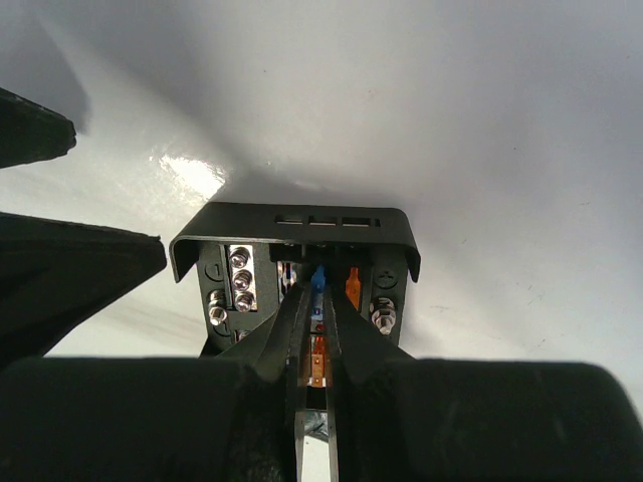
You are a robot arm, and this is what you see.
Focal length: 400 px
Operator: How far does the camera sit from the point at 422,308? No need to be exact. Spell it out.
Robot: Eighteen centimetres.
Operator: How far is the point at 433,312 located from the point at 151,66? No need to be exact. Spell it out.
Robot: Fifteen centimetres.
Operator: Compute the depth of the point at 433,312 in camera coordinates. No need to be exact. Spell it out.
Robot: Eighteen centimetres.
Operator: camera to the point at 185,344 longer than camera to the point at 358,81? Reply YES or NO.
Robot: YES.
